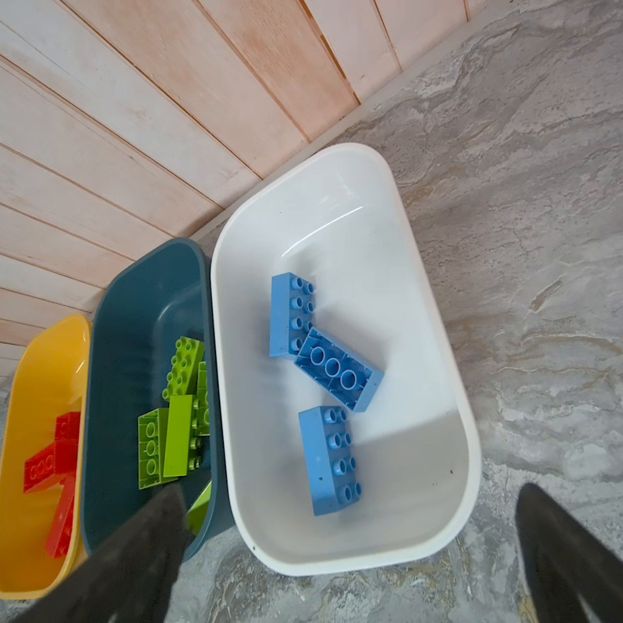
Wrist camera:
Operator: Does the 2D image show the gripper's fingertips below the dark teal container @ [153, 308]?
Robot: Yes.
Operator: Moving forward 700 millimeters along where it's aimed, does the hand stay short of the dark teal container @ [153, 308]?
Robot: No.
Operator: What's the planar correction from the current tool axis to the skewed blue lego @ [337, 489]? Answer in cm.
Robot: 1.2 centimeters left; 11.6 centimeters down.
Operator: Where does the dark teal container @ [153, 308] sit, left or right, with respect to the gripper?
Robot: Left.
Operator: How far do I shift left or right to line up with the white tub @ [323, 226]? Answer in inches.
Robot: 1.2 inches left.
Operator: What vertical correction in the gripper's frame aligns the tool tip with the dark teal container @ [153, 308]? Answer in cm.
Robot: 8.7 centimeters down.
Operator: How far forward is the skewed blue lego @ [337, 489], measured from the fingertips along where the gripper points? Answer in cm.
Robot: About 9.4 centimeters.
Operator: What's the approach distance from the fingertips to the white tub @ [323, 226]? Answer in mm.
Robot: About 250 millimeters.
